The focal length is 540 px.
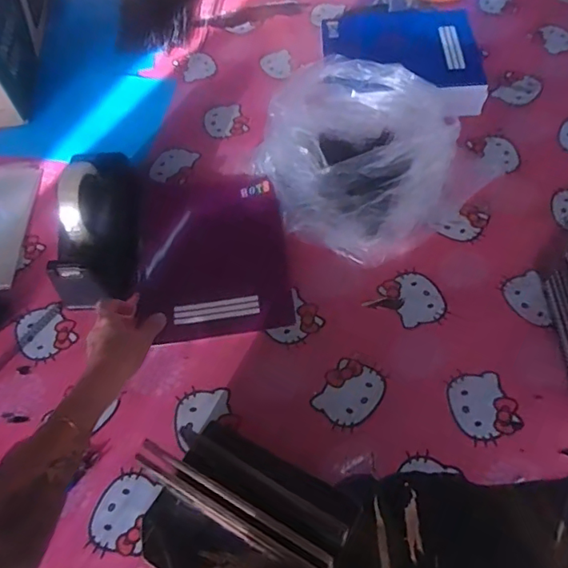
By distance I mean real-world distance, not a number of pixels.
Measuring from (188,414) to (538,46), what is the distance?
2.885 feet

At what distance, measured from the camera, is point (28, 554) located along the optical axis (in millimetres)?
427

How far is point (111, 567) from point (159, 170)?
565 mm

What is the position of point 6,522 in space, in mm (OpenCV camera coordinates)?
(-216, 187, 421)

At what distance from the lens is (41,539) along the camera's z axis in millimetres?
446

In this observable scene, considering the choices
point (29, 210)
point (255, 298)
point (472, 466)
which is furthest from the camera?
point (29, 210)

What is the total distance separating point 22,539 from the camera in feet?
1.400

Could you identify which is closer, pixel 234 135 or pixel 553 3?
pixel 234 135

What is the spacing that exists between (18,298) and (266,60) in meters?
0.602

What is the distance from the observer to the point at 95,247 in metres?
0.707

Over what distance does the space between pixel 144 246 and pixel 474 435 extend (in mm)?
485

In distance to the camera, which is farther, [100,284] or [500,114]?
[500,114]

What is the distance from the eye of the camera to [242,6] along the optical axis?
111.7 centimetres

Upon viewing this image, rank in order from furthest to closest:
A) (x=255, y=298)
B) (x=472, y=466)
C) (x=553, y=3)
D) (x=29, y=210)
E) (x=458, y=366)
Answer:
1. (x=553, y=3)
2. (x=29, y=210)
3. (x=255, y=298)
4. (x=458, y=366)
5. (x=472, y=466)

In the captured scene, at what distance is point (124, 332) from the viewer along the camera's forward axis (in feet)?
1.999

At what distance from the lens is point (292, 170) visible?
75.9 centimetres

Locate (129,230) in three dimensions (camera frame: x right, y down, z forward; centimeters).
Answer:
(-20.6, -6.9, 73.5)

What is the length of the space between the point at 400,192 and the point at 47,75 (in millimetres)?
705

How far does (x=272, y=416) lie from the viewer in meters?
0.627

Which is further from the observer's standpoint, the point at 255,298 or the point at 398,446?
the point at 255,298

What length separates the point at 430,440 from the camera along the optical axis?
1.942 feet

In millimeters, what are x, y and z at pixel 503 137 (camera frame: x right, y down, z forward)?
(347, -228, 840)

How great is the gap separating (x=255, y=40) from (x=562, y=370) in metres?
0.807
